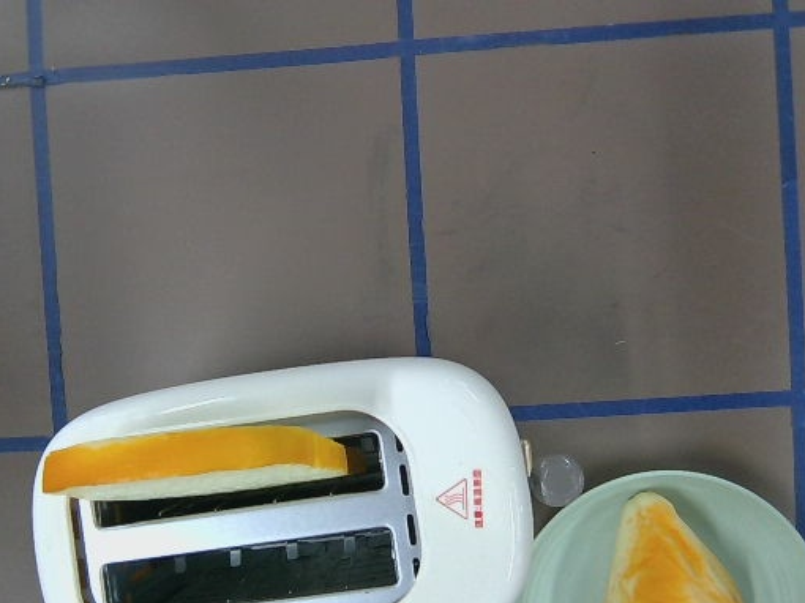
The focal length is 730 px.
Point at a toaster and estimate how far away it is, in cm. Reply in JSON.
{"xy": [400, 553], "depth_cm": 32.0}
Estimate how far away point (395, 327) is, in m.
0.479
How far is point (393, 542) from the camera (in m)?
0.321
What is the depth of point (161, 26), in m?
0.478
